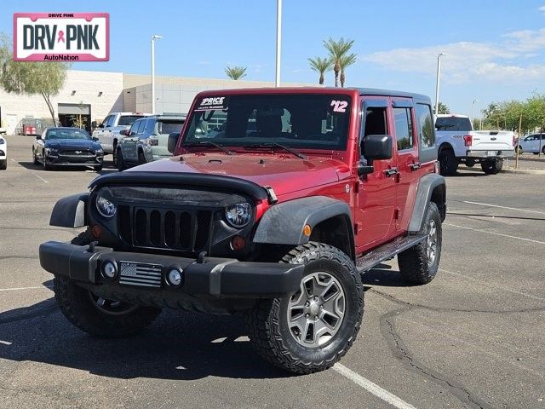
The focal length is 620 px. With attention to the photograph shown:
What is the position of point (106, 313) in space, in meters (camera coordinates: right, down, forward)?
(-1.27, 0.84, 4.78)

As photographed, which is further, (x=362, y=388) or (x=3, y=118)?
(x=3, y=118)

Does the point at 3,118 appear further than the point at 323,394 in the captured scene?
Yes

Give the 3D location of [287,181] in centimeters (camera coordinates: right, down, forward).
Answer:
(10, -16, 420)

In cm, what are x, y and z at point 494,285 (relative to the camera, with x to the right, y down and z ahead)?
(242, 88, 683)

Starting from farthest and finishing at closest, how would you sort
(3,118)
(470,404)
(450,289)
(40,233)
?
(3,118)
(40,233)
(450,289)
(470,404)

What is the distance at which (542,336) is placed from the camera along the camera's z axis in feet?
16.7

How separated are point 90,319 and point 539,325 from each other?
374 centimetres

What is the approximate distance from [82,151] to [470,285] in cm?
1588

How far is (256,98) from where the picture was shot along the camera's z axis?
5.47m

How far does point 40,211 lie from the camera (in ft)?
38.3

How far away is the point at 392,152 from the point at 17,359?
10.8 feet

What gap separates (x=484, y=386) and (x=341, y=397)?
97 centimetres

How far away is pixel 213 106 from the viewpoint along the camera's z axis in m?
5.66

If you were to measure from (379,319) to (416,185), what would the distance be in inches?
65.7

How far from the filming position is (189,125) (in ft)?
19.0

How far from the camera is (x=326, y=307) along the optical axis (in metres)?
4.25

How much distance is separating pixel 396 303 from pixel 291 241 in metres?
2.63

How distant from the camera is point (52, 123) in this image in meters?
64.6

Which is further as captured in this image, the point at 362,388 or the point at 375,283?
the point at 375,283

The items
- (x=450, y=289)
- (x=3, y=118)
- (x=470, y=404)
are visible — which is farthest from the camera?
(x=3, y=118)

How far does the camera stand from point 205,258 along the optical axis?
379cm

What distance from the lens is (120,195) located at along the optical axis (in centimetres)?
422
